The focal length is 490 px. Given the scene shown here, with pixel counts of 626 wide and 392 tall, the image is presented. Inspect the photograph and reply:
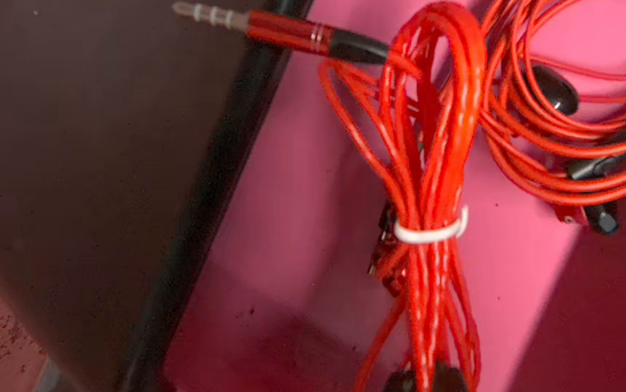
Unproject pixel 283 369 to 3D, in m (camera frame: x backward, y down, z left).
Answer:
(-0.158, 0.046, 0.006)

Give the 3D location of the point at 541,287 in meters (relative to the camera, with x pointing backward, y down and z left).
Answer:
(-0.126, 0.023, -0.061)

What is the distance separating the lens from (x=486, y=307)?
13.4cm

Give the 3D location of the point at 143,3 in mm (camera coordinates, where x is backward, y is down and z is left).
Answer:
(-122, -43, 38)

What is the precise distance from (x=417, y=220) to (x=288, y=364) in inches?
3.34

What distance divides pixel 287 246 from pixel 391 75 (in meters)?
0.08

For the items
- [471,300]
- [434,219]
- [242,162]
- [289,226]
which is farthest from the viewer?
[289,226]

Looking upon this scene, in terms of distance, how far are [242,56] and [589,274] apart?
9.9 centimetres

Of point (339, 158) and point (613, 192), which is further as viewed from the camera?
point (339, 158)

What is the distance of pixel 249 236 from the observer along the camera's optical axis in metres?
0.17

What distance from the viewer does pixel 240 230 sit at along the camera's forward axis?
0.17 metres

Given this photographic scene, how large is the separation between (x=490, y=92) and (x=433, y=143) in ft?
0.12

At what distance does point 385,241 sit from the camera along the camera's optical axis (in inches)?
5.62

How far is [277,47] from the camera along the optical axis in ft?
0.34

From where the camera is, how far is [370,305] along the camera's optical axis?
0.15 meters

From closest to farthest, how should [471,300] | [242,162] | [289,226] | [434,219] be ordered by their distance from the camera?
[434,219], [242,162], [471,300], [289,226]

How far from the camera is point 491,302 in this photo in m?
0.13

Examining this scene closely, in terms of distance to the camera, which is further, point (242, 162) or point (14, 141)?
point (14, 141)

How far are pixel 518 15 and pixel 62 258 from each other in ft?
0.41

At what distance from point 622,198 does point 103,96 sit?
0.427 feet

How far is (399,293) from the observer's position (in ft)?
0.47

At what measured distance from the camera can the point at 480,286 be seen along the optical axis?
134 millimetres

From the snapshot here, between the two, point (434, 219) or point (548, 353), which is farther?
point (548, 353)
